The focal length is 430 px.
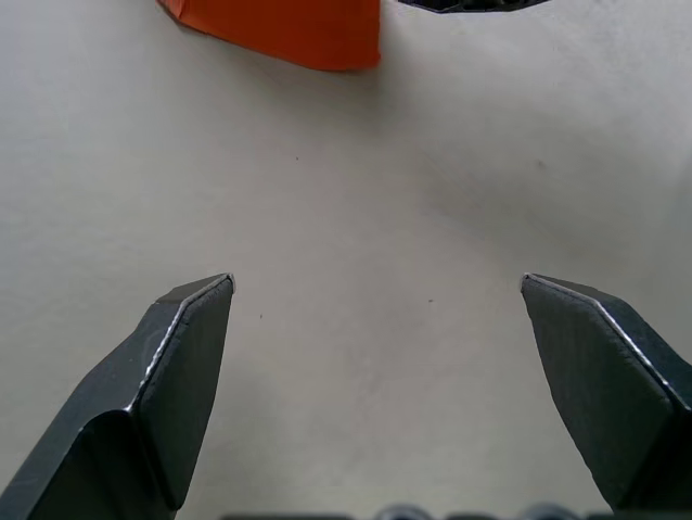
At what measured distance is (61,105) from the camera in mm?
127

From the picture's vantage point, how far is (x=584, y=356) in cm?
7.6

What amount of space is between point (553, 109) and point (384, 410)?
0.168 meters

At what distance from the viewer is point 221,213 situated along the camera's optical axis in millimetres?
129

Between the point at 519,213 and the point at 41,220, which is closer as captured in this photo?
the point at 41,220

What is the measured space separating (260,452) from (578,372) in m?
0.073

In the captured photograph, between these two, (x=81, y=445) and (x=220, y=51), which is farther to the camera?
(x=220, y=51)

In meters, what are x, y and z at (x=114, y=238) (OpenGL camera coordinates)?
(-0.063, 0.006, -0.116)

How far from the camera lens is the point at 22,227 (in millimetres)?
110

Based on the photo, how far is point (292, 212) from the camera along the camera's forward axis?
137 mm

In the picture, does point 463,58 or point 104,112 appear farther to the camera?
point 463,58

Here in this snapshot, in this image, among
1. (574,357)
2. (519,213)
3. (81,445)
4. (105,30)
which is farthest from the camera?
(519,213)

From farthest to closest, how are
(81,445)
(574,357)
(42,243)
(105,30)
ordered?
(105,30) → (42,243) → (574,357) → (81,445)

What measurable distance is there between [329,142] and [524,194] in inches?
3.31

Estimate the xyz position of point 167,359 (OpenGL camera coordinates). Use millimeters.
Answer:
(-27, -15, -64)

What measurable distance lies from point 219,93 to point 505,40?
15.1 centimetres

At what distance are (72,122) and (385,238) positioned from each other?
0.103m

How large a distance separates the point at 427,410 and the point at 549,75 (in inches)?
7.17

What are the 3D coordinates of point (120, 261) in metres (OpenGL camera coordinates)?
(-0.061, 0.000, -0.114)

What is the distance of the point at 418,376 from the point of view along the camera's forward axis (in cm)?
12.9

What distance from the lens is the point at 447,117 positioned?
0.582 feet

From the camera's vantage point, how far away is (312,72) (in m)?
0.165

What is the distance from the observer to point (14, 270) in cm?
10.6
